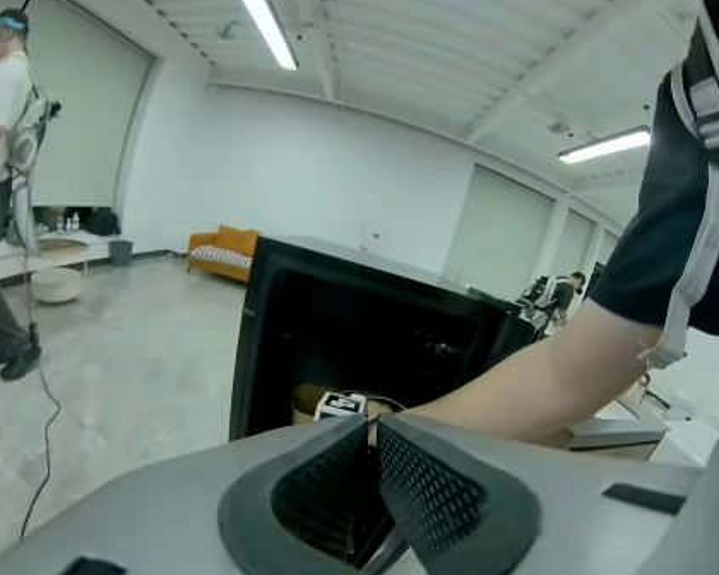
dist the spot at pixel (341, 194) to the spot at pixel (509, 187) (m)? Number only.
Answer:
2.76
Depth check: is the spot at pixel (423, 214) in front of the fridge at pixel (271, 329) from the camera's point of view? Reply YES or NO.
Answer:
NO
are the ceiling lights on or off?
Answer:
on
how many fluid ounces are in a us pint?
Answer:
there are 16 us fluid ounces in a us pint.
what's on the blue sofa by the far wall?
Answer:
the sofa's orange, with a striped seat
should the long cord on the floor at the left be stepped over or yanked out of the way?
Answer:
over
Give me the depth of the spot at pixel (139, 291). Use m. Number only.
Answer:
2.31
